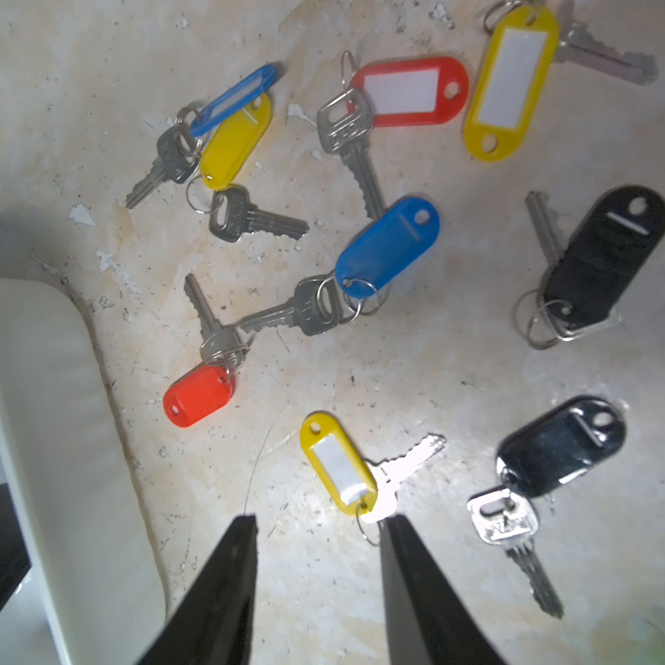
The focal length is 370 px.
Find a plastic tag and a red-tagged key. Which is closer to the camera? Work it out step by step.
Plastic tag: pixel (400, 236), depth ≈ 15.4 cm
Red-tagged key: pixel (200, 391), depth ≈ 19.7 cm
Depths: 15.4 < 19.7
Answer: plastic tag
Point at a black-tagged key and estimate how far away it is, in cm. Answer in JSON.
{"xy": [552, 451], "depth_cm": 14.5}
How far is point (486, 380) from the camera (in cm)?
15.2
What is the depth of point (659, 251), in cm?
12.9
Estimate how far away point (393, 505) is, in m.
0.169
